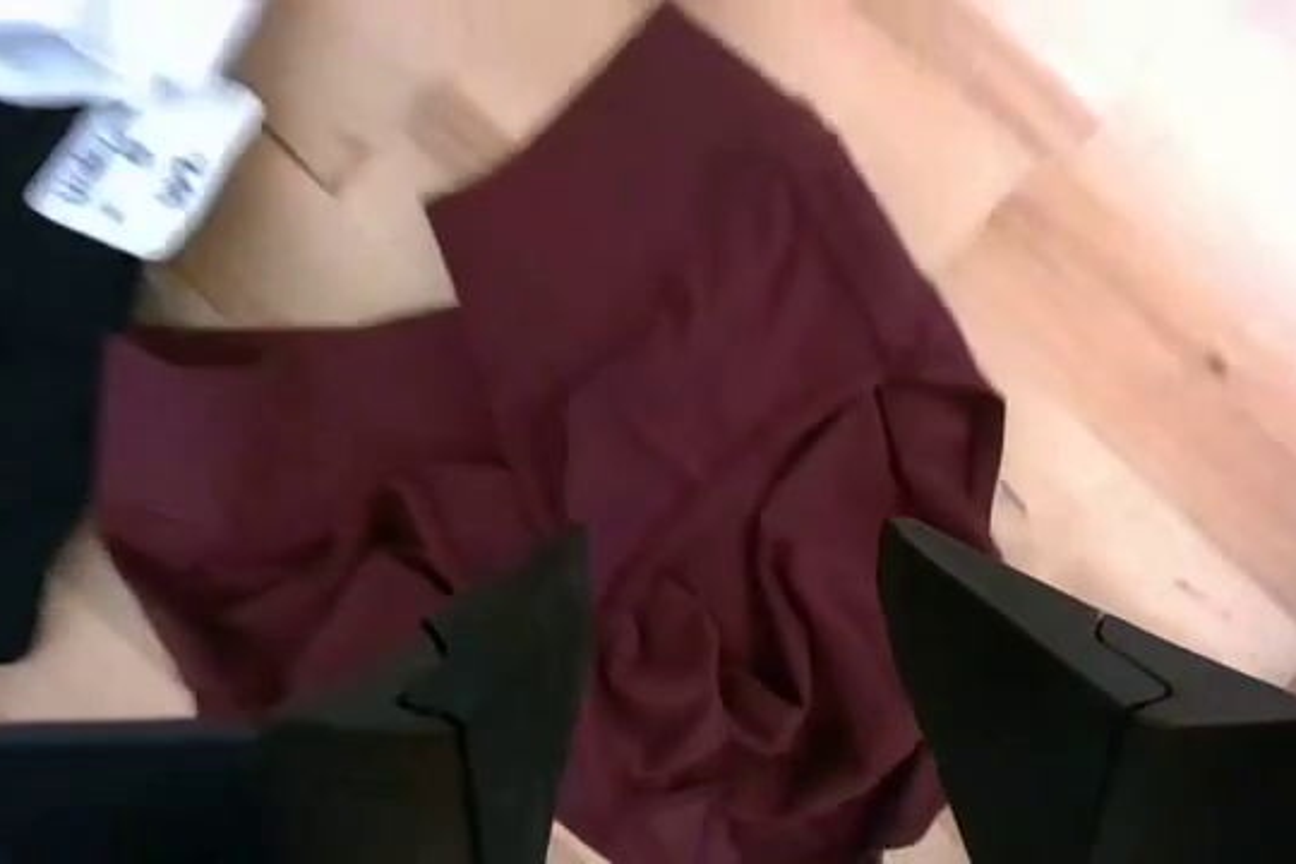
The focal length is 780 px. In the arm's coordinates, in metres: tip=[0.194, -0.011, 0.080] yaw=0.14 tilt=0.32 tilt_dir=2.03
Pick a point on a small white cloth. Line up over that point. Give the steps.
Small white cloth: at (30, 51)
Where the gripper would land: (760, 488)
Offset right in the picture: about -0.188 m
Offset up in the picture: about 0.110 m
Picture right, in the arm's axes = (cos(yaw), sin(yaw)) = (cos(0.14), sin(0.14)) = (0.990, 0.140)
Picture up, in the arm's axes = (-sin(yaw), cos(yaw)) = (-0.140, 0.990)
Move = offset right * picture right + offset up * picture up = -0.188 * (0.990, 0.140) + 0.110 * (-0.140, 0.990) = (-0.202, 0.083) m
New position = tip + move = (0.194, -0.011) + (-0.202, 0.083) = (-0.008, 0.072) m
Length of the move = sqrt((-0.202)^2 + 0.083^2) = 0.218 m
Lined up before moving (within 0.02 m)? 0.218 >= 0.02, so no
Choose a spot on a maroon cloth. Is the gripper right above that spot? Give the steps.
Maroon cloth: at (692, 385)
Where the gripper would land: (760, 488)
Offset right in the picture: about -0.017 m
Offset up in the picture: about 0.025 m
Picture right, in the arm's axes = (cos(yaw), sin(yaw)) = (cos(0.14), sin(0.14)) = (0.990, 0.140)
Picture up, in the arm's axes = (-sin(yaw), cos(yaw)) = (-0.140, 0.990)
Move = offset right * picture right + offset up * picture up = -0.017 * (0.990, 0.140) + 0.025 * (-0.140, 0.990) = (-0.020, 0.022) m
New position = tip + move = (0.194, -0.011) + (-0.020, 0.022) = (0.174, 0.011) m
Length of the move = sqrt((-0.020)^2 + 0.022^2) = 0.030 m
Lined up (within 0.02 m)? 0.030 >= 0.02, so no
